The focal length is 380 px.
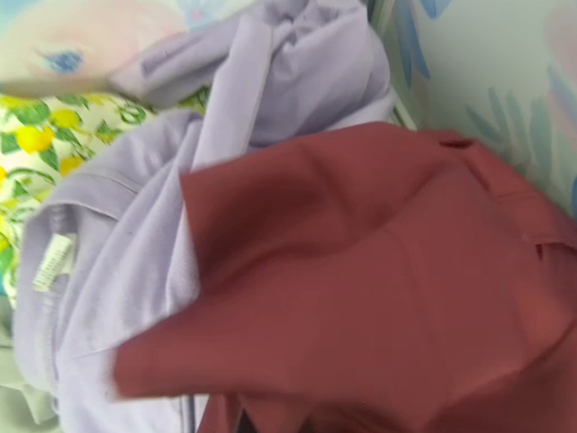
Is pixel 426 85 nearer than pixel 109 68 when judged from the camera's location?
No

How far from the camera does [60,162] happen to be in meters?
0.25

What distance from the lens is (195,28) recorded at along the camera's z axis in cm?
30.7

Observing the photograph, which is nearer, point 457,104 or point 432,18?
point 432,18

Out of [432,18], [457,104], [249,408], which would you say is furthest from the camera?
[457,104]

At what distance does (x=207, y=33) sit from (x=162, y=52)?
0.137ft

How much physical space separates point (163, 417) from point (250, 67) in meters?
0.18

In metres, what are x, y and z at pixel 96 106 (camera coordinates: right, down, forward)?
(-0.150, -0.081, 0.282)

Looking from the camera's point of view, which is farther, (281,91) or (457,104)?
(457,104)

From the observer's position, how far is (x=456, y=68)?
0.29 metres

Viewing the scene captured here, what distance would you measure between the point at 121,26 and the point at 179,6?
4.6 cm

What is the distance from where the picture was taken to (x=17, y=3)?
220mm

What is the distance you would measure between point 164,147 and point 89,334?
10.9cm

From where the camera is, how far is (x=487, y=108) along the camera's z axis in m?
0.28

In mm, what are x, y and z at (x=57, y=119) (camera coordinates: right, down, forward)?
(-168, -67, 262)

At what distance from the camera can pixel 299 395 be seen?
87 millimetres

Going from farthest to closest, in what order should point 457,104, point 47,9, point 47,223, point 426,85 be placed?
1. point 426,85
2. point 457,104
3. point 47,9
4. point 47,223

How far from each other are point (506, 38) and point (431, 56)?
3.50 inches

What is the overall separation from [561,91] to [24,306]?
315 mm

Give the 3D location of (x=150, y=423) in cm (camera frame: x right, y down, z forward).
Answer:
(-6.7, 9.3, 18.9)

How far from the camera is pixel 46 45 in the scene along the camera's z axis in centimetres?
25.7

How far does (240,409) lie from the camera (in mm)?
85

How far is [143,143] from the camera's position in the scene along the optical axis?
23.6cm
